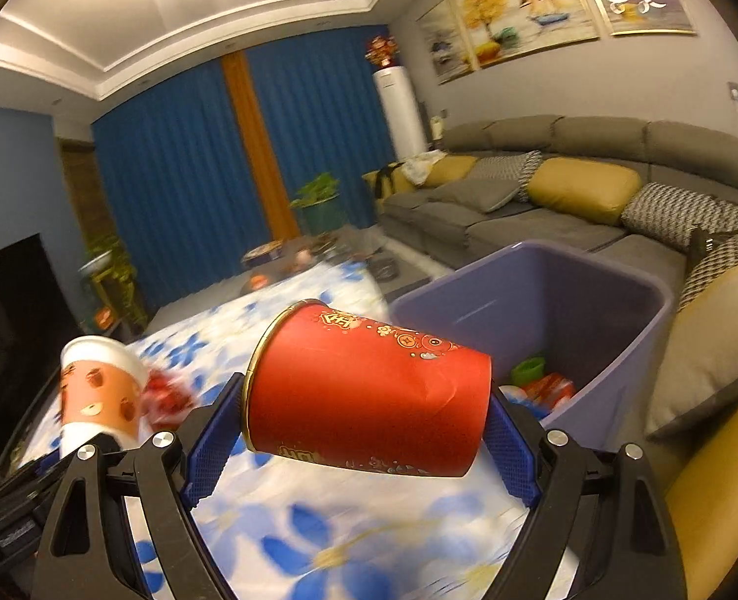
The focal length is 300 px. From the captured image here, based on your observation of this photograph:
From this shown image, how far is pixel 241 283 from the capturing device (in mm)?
2804

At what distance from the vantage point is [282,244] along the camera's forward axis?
183.8 centimetres

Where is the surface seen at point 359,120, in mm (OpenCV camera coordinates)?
(-91, -1976, 2938)

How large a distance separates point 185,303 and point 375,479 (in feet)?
10.58

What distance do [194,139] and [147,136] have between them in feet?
1.96

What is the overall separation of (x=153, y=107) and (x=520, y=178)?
3.54 meters

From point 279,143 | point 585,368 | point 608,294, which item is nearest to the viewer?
point 608,294

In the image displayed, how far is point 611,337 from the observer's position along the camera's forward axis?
0.860 ft

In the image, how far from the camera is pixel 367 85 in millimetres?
2805

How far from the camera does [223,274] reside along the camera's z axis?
10.120ft

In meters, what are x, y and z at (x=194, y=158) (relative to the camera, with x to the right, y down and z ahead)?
(-1.817, -1.479, 2.562)

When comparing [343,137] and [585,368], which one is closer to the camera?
[585,368]

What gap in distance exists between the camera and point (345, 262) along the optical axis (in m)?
1.00

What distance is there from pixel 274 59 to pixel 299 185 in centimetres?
153.1

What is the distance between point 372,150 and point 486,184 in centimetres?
188.3

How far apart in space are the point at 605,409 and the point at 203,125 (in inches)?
139.14

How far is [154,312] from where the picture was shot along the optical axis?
9.279ft

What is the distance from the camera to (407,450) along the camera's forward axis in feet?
0.31

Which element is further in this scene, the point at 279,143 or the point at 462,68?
the point at 279,143

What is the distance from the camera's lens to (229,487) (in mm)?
216

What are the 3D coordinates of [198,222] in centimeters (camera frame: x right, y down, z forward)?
(-181.5, -83.1, 281.2)

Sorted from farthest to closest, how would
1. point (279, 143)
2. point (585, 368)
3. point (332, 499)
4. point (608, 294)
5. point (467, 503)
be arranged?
point (279, 143) > point (585, 368) > point (608, 294) > point (332, 499) > point (467, 503)

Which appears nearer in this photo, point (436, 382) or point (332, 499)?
point (436, 382)
